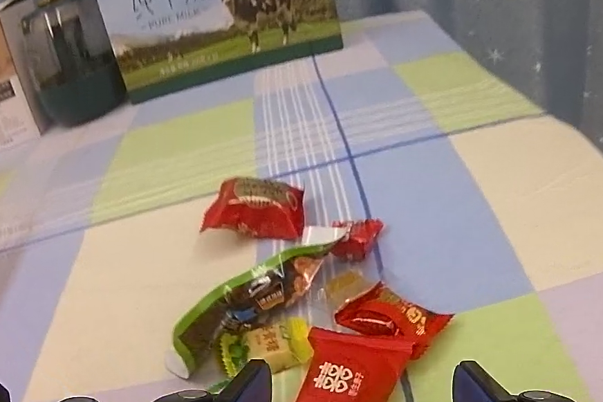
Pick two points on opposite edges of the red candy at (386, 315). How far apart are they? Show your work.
Real span ≈ 4.4 cm
Endpoints: (352, 299), (433, 337)
Span in pixels = √((433 - 352)² + (337 - 299)²) = 89 px
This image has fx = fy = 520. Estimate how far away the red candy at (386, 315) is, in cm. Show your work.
Depth = focal length · real span / span in pixels = 520 · 4.4 / 89 = 25.7 cm
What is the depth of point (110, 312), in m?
0.301
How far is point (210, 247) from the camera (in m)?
0.336
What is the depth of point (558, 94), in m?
0.943
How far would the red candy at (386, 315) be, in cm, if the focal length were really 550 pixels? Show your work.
Depth = focal length · real span / span in pixels = 550 · 4.4 / 89 = 27.2 cm
